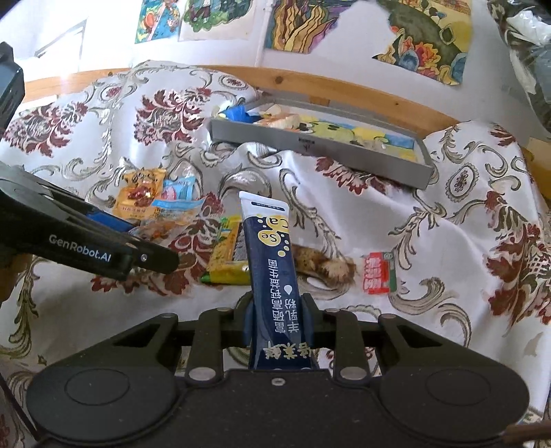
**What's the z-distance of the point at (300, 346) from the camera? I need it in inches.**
About 4.6 in.

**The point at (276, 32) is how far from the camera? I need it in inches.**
That's 21.0 in.

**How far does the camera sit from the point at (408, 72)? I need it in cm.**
Its depth is about 48.6 cm.

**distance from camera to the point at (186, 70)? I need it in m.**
It's about 0.466 m away.

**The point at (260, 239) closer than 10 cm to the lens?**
No.

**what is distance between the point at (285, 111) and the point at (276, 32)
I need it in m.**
They're about 0.261 m apart.

